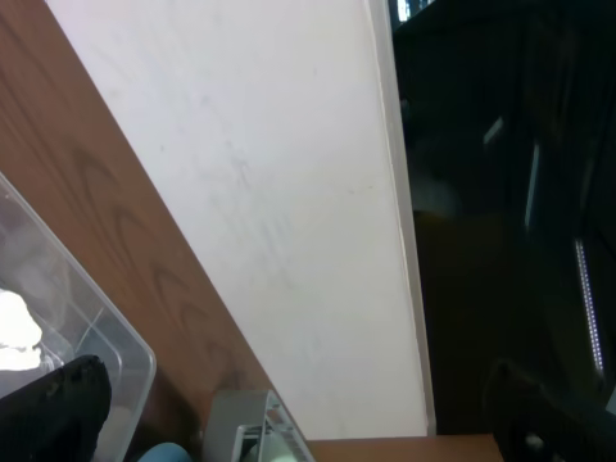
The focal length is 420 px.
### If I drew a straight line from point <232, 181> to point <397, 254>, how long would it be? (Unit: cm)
30.9

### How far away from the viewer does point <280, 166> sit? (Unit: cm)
61.9

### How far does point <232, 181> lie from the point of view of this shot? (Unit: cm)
63.8

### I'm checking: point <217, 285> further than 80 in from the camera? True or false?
false

